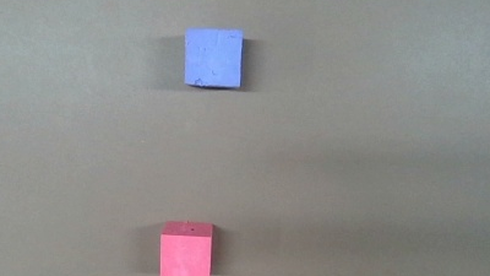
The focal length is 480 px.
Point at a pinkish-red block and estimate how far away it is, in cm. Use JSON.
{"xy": [185, 242], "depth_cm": 56.0}
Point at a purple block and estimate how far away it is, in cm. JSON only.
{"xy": [212, 49], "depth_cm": 51.1}
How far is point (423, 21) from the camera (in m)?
0.55
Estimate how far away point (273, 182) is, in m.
0.60
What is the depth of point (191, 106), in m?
0.58
